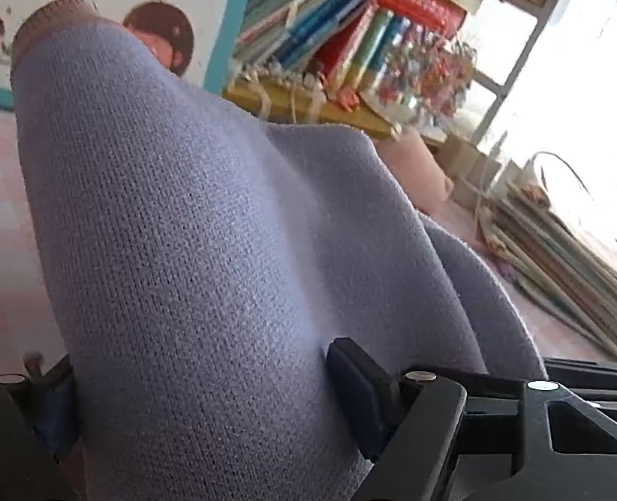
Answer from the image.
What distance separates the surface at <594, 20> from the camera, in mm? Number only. 1512
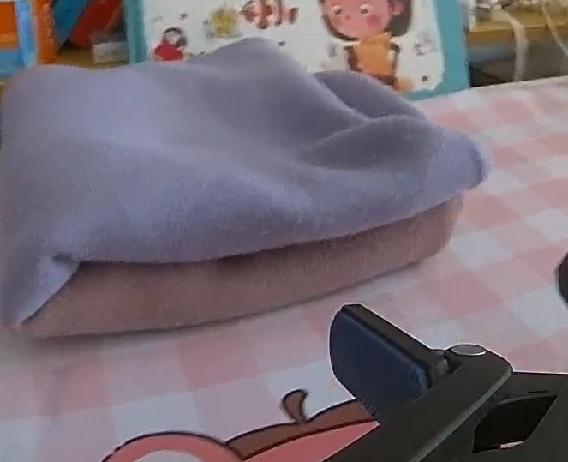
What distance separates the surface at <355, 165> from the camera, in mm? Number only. 243
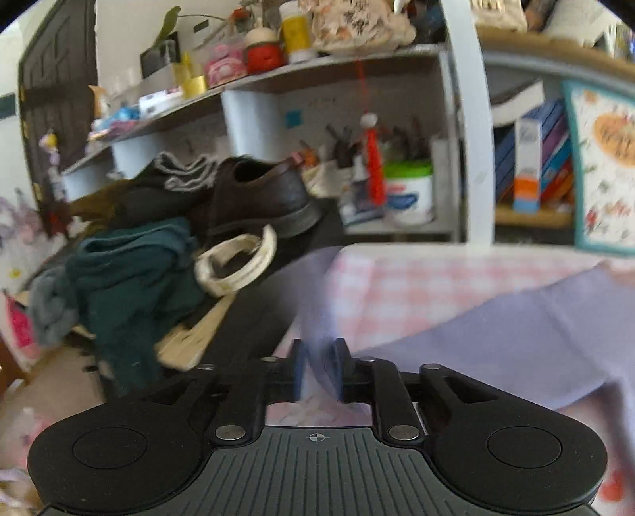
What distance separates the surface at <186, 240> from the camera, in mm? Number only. 358
